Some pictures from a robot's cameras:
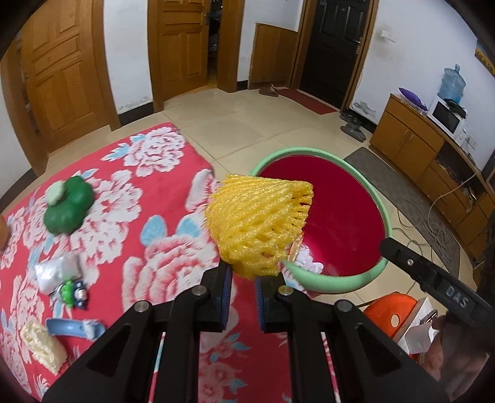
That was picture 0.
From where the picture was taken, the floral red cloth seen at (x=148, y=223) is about 7.6 inches away.
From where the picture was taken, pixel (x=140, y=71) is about 44.0 inches away.
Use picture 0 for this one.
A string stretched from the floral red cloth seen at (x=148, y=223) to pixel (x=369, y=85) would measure 93.3 inches.
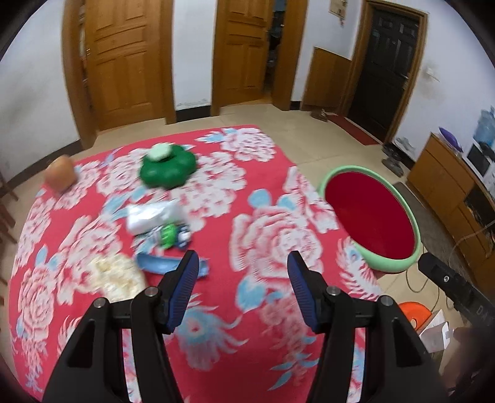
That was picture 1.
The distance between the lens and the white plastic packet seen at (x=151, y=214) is 7.8 inches.
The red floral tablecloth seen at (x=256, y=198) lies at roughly 10.3 inches from the camera.
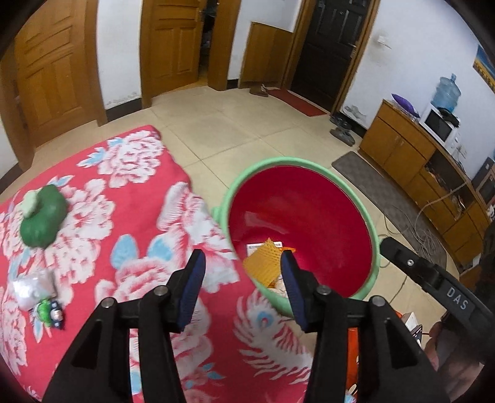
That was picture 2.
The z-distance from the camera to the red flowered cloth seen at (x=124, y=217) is 7.3 inches.
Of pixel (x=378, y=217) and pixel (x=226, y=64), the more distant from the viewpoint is pixel (x=226, y=64).
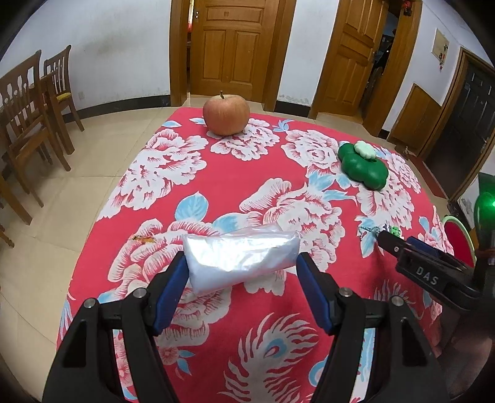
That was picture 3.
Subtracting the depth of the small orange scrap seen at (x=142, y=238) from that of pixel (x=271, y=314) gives -1.1 inches.
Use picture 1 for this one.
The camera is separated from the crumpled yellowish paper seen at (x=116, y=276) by 5.0 inches.
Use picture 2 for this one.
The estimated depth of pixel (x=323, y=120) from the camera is 72.2 inches.
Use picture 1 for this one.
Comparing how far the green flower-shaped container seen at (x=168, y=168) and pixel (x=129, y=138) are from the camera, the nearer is the green flower-shaped container seen at (x=168, y=168).
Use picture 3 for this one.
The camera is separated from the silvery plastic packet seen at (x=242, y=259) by 4.3 inches.
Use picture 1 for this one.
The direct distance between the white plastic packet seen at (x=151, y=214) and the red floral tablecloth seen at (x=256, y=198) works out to 5.5 inches.
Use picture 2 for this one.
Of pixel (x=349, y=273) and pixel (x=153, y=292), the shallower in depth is pixel (x=153, y=292).
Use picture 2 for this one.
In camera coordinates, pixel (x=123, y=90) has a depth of 45.2 inches.
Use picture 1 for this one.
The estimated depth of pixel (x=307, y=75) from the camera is 71.1 inches.
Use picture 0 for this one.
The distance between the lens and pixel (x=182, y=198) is 8.6 inches.
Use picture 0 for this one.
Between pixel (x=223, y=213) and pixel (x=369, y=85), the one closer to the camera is pixel (x=223, y=213).
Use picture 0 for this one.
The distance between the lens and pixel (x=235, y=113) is 61.4 inches.
